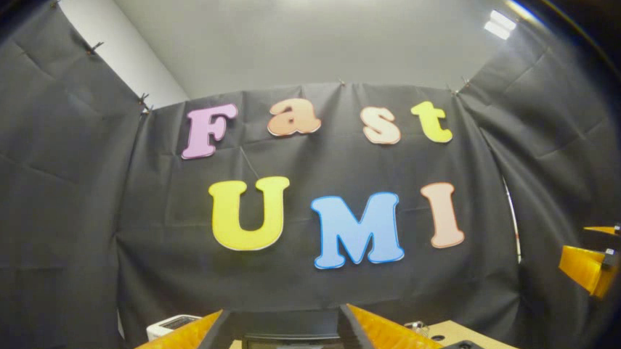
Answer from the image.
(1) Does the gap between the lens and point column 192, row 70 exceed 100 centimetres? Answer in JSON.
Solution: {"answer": true}
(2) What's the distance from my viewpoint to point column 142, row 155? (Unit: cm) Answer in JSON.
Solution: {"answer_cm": 104.2}
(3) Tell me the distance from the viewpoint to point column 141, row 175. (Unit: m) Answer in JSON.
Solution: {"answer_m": 0.971}
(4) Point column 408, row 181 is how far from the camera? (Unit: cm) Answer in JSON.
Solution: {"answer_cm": 100.1}
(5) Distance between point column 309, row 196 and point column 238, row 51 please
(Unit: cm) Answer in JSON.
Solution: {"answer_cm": 254.1}
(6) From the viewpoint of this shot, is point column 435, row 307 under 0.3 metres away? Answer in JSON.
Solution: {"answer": false}
